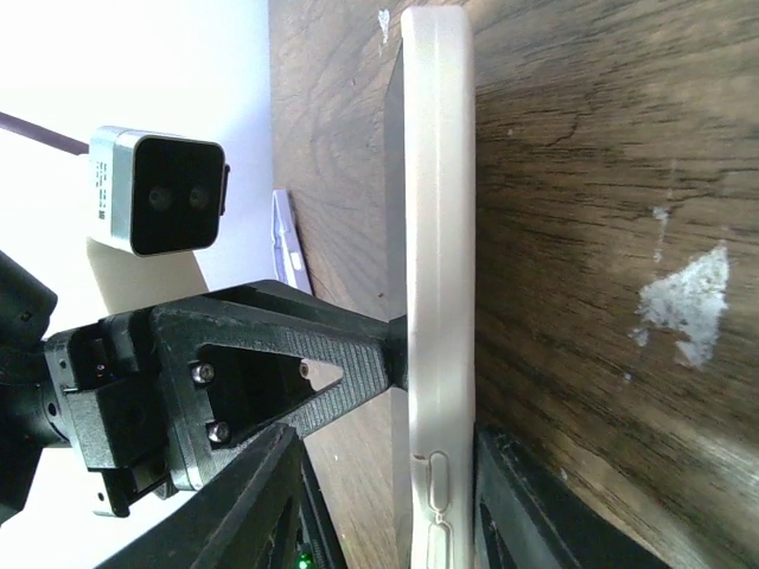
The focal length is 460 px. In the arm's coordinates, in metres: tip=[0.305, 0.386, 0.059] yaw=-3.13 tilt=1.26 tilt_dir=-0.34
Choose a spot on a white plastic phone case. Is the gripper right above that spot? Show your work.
White plastic phone case: pixel (439, 58)
Spot straight below the gripper: (553, 425)
Offset right in the image ≈ 0.012 m (measured parallel to the ground, though from here the point appears left of the landing spot)
Offset up in the image ≈ 0.075 m
Image right, in the arm's axes = (cos(yaw), sin(yaw)) = (cos(-3.13), sin(-3.13)) = (-1.000, -0.012)
Image up, in the arm's axes = (-sin(yaw), cos(yaw)) = (0.012, -1.000)
Move = offset right * image right + offset up * image up = 0.012 * (-1.000, -0.012) + 0.075 * (0.012, -1.000) = (-0.011, -0.075) m
Goal = tip + move = (0.305, 0.386) + (-0.011, -0.075) = (0.294, 0.311) m
Length of the move = sqrt((-0.011)^2 + (-0.075)^2) = 0.076 m
Lined up (within 0.02 m)? 0.076 >= 0.02, so no
